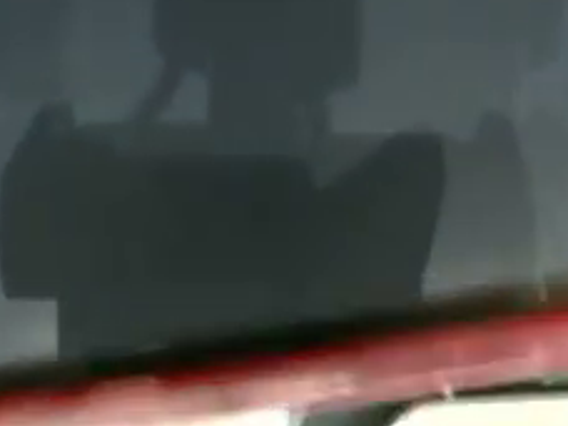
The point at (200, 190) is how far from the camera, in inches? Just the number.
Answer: 7
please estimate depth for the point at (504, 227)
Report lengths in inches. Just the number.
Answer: 7
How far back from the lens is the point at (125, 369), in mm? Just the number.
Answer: 180
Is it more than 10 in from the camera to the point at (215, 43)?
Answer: no
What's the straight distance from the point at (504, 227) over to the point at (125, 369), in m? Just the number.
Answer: 0.09
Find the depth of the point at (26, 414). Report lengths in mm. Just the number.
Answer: 178
